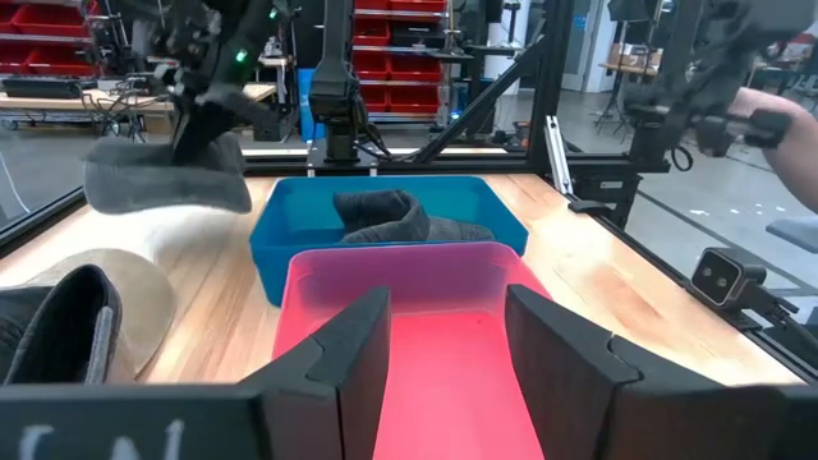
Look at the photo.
Q: Is the hand placed to the left of the beige hat near (137, 279)?
A: No.
Q: Looking at this image, would you say the pink tray near (455, 413) sits to the right of the gripper?
A: Yes.
Q: To get the beige hat near (137, 279) onto the pink tray near (455, 413), is the required image direction down or up?
A: Down.
